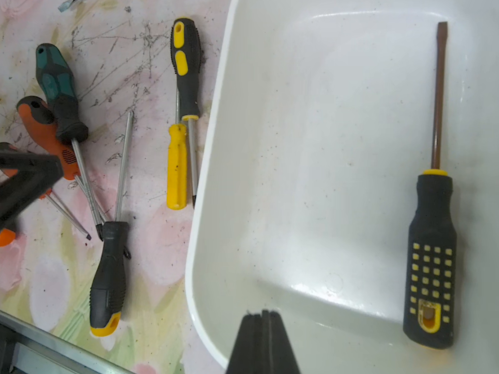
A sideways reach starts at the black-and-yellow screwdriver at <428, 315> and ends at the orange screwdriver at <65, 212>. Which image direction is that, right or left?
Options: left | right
left
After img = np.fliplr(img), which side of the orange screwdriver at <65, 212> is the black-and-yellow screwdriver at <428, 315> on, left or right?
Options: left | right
left
